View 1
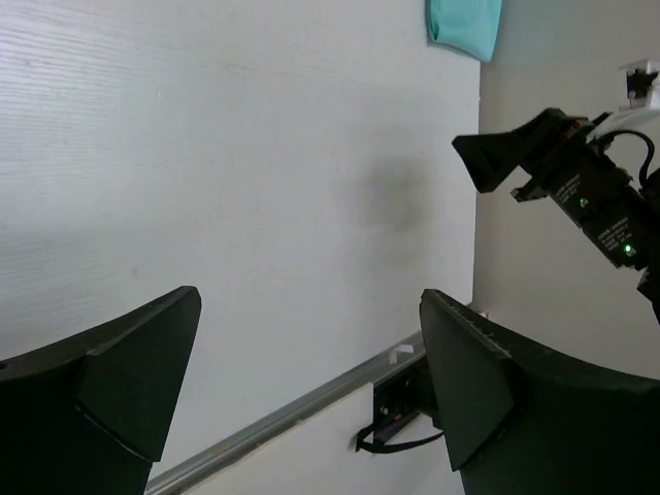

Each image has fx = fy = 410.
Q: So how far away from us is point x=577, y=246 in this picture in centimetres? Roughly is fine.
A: The camera is 71 cm from point x=577, y=246.
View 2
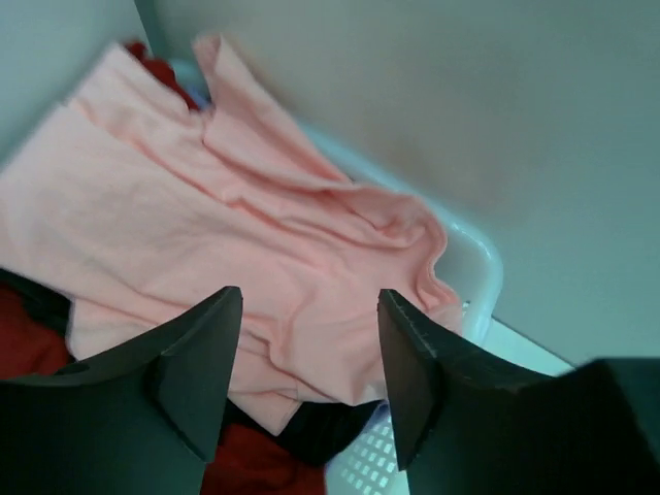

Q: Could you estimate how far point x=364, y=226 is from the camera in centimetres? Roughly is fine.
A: About 33 cm.
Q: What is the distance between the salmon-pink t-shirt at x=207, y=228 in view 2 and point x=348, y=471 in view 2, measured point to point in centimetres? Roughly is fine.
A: Approximately 21 cm.
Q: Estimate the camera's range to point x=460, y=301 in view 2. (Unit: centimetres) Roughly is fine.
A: Approximately 32 cm.
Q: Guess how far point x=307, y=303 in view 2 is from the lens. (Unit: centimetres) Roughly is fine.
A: Its depth is about 33 cm.
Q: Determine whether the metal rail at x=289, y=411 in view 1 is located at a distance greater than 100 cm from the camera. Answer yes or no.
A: No.
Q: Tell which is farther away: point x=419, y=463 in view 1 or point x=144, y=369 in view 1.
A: Point x=419, y=463 in view 1 is farther.
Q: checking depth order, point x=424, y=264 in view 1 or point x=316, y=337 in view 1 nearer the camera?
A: The closer one is point x=316, y=337 in view 1.
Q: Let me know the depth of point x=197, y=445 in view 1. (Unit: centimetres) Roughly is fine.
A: The camera is 41 cm from point x=197, y=445 in view 1.
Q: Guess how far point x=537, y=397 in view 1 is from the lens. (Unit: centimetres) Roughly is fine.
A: 7 cm.
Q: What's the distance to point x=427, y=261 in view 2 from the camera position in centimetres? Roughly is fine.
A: Roughly 33 cm.
